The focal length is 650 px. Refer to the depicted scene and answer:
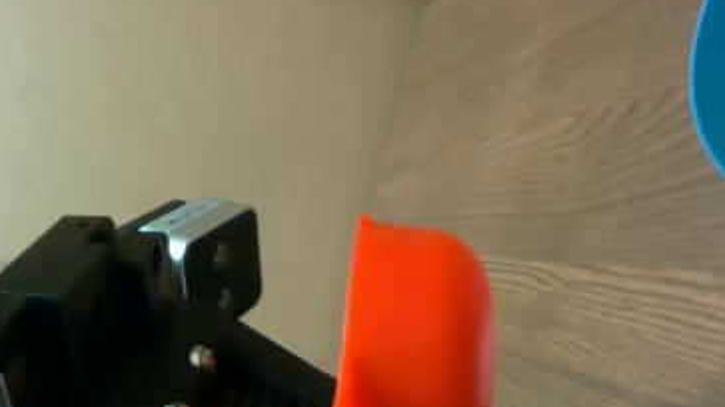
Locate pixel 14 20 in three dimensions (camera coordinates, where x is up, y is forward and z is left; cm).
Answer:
(21.9, 75.1, 41.6)

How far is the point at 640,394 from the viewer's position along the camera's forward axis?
0.384m

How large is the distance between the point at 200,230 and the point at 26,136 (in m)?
0.668

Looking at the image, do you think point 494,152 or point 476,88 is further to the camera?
point 476,88

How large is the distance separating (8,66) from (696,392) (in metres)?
0.763

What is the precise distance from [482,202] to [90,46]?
0.513m

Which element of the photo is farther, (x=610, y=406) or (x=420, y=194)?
(x=420, y=194)

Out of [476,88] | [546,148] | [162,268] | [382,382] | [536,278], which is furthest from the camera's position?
[476,88]

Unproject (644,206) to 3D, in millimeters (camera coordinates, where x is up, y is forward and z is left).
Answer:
(-3, 431, -179)

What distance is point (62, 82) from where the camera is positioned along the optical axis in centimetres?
77.2

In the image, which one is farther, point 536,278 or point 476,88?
point 476,88

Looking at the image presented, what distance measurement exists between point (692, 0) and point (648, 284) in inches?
7.60

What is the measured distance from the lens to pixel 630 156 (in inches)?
18.04

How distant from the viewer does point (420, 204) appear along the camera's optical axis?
0.777 metres

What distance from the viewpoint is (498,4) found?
745mm

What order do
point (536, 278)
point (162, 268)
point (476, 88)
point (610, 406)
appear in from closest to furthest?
point (162, 268), point (610, 406), point (536, 278), point (476, 88)

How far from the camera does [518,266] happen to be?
1.786 ft

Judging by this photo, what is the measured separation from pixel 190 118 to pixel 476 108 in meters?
0.365

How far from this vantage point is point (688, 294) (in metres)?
0.376

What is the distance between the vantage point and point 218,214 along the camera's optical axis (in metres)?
0.214

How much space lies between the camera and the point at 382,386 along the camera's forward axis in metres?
0.114

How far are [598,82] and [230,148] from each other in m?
0.492

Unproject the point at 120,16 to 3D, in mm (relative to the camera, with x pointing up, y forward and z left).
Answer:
(234, 801, 304)
